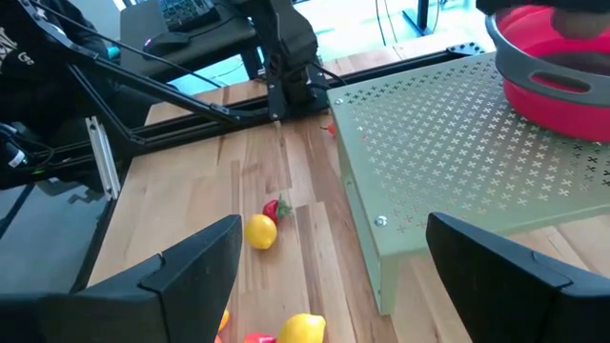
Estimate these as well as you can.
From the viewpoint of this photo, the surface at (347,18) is 284.3 cm away.
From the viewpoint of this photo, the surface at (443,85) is 34.8 cm away.
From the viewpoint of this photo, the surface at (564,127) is 25.2 cm away.
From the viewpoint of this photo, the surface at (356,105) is 35.3 cm away.
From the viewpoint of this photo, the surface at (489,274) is 7.6 cm away.
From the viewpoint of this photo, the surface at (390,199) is 26.2 cm away.
